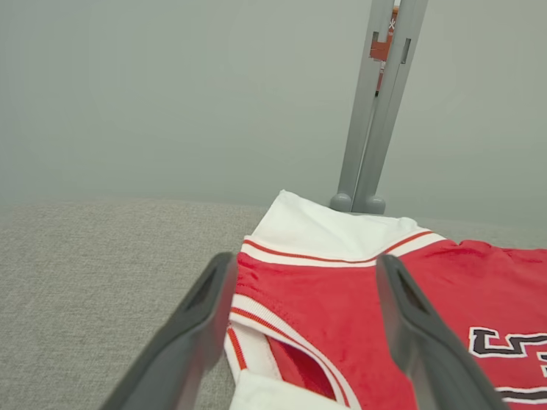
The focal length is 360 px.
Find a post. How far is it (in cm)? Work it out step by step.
Pixel: (367, 101)
Endpoints: (355, 95), (399, 105)
Span in pixels = sqrt((399 - 355)^2 + (105 - 95)^2) = 45 px
Actual span ≈ 7.3 cm
Distance from the camera = focal length * actual span / span in pixels = 360 * 7.3 / 45 = 58.4 cm
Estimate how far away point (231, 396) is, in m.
0.17
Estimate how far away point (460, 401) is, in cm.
6.5
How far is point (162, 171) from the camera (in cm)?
62.4
